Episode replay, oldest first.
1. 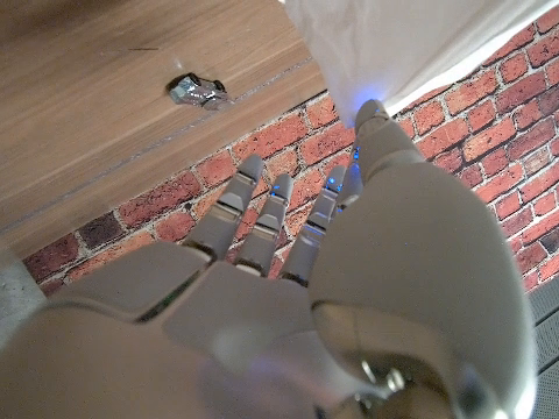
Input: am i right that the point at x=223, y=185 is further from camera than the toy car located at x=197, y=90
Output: Yes.
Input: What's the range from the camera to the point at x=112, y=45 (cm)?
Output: The camera's distance to the point at x=112, y=45 comes out to 17.9 centimetres.
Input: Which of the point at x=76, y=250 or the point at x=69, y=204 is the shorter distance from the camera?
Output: Between the point at x=76, y=250 and the point at x=69, y=204, the one more in the foreground is the point at x=69, y=204.
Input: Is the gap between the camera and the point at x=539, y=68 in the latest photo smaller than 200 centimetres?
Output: Yes.
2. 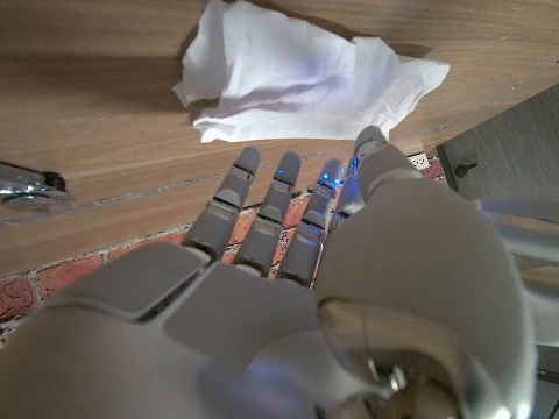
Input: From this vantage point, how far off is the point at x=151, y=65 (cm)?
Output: The range from the camera to the point at x=151, y=65 is 13.9 centimetres.
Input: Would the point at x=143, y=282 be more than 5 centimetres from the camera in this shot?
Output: Yes.
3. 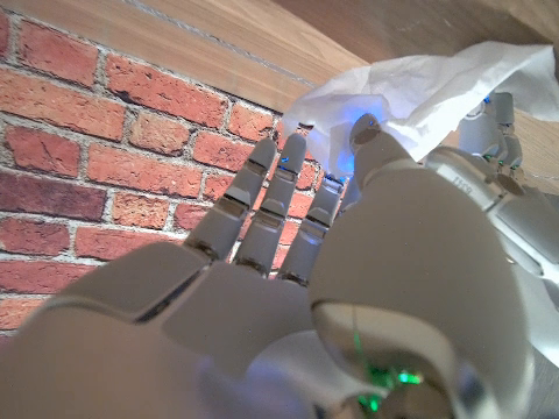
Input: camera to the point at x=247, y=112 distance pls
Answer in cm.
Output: From the lens, the point at x=247, y=112 is about 54.9 centimetres away.
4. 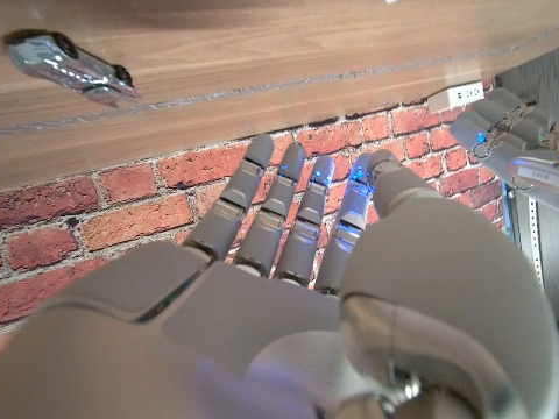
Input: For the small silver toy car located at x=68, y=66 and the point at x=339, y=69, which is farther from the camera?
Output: Comparing the small silver toy car located at x=68, y=66 with the point at x=339, y=69, the object at greater depth is the point at x=339, y=69.
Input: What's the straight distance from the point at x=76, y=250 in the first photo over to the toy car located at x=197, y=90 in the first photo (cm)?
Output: The estimated distance from the toy car located at x=197, y=90 in the first photo to the point at x=76, y=250 in the first photo is 58.2 centimetres.
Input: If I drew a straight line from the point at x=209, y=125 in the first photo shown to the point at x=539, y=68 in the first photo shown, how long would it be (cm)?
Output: The direct distance between the point at x=209, y=125 in the first photo shown and the point at x=539, y=68 in the first photo shown works out to 95.0 centimetres.
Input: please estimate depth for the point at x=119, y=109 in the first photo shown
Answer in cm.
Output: The range from the camera to the point at x=119, y=109 in the first photo shown is 25.5 centimetres.
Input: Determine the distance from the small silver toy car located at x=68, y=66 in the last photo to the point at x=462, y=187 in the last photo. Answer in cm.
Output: The distance from the small silver toy car located at x=68, y=66 in the last photo to the point at x=462, y=187 in the last photo is 94.2 centimetres.
